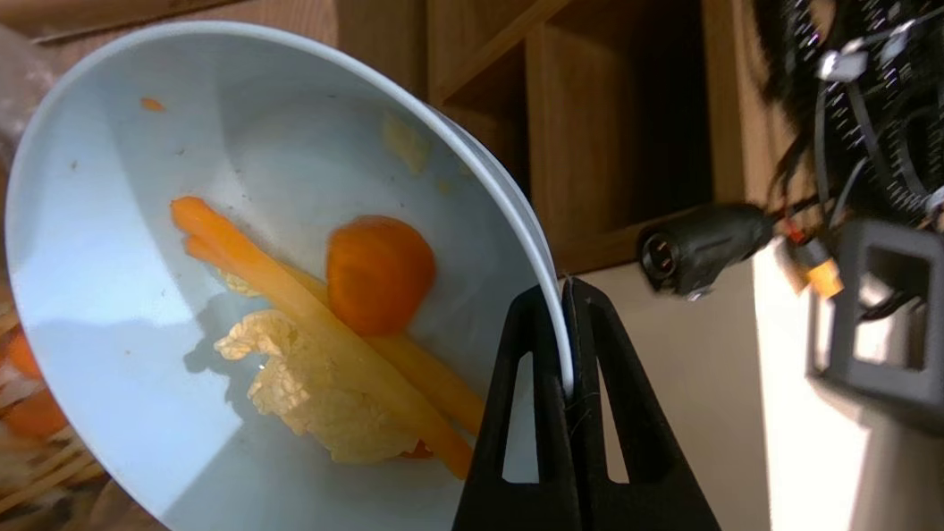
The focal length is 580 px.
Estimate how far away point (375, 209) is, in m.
0.182
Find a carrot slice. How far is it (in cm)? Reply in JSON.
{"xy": [35, 421], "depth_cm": 39.1}
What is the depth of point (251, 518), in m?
0.179
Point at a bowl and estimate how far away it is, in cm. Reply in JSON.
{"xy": [226, 113], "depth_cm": 14.9}
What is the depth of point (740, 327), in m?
0.271
